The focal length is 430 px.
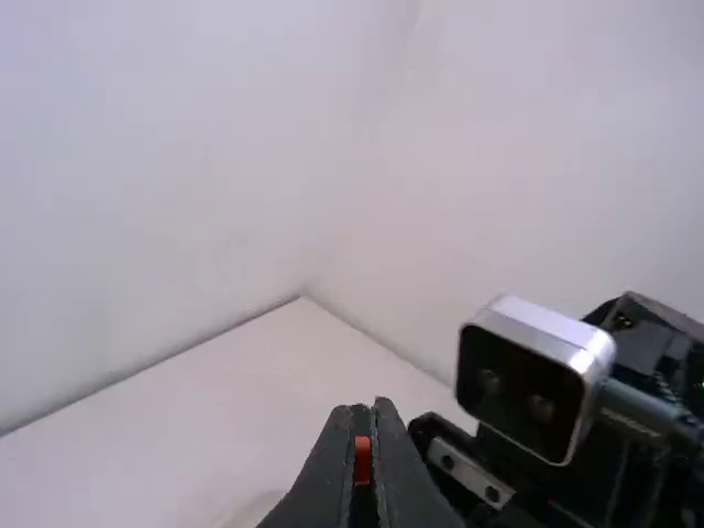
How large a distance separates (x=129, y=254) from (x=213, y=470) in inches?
11.32

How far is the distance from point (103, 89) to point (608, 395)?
18.49 inches

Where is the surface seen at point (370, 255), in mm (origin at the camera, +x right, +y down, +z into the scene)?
(20, -28, 987)

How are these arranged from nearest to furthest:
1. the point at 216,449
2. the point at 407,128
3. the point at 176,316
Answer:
the point at 216,449 → the point at 176,316 → the point at 407,128

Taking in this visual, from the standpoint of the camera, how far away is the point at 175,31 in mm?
436

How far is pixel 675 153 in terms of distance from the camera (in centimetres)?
72.2

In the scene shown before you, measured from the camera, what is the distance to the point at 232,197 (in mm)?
640

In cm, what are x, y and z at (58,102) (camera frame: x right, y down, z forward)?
(-26.7, -14.6, 37.5)

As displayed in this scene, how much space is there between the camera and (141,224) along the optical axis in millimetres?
517

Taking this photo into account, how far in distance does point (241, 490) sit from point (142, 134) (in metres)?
0.432

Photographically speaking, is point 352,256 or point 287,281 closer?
point 287,281

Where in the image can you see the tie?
(363, 459)

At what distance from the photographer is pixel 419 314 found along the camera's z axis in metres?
0.967

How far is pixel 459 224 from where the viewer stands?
892 millimetres

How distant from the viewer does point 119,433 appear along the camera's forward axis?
52.3 centimetres

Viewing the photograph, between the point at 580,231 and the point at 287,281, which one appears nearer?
the point at 580,231

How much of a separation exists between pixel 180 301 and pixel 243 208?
0.173 meters

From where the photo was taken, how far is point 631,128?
0.740 meters
